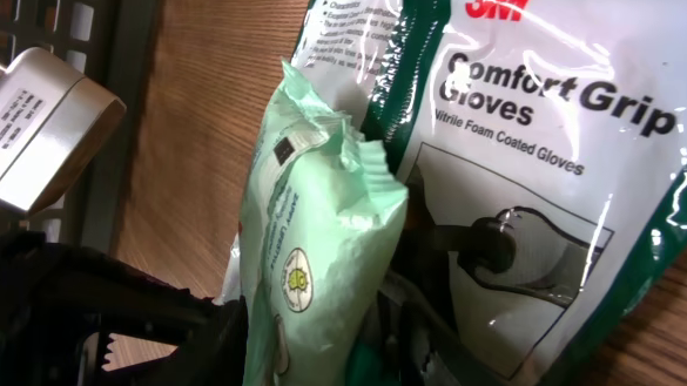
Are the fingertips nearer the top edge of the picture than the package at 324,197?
no

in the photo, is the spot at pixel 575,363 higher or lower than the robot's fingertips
lower

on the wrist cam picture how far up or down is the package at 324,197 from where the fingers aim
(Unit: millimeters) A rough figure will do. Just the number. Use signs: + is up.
37

